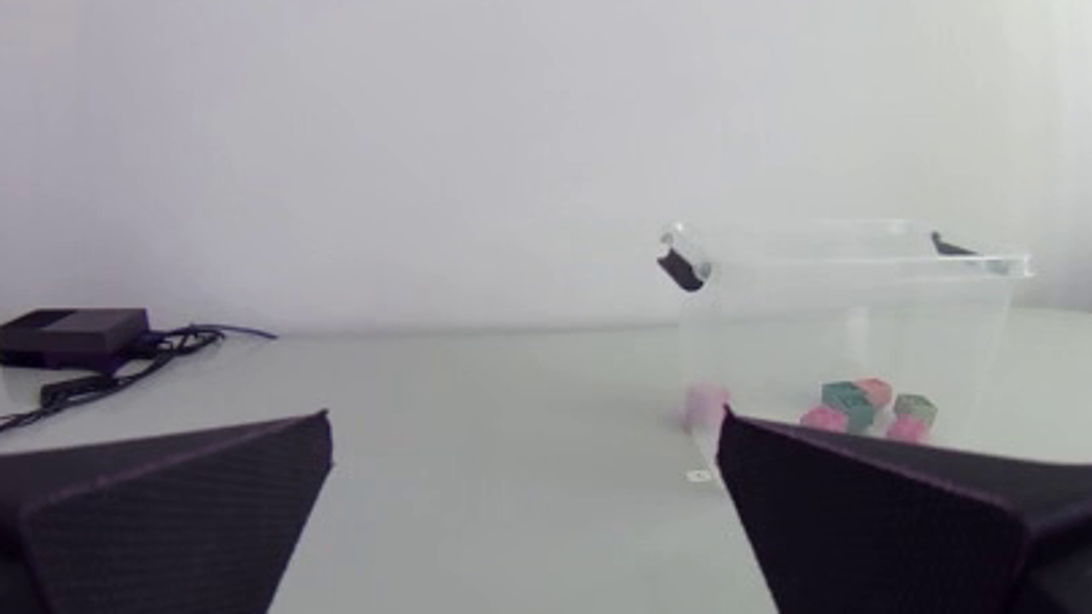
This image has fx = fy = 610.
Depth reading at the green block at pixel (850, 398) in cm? 40.7 cm.
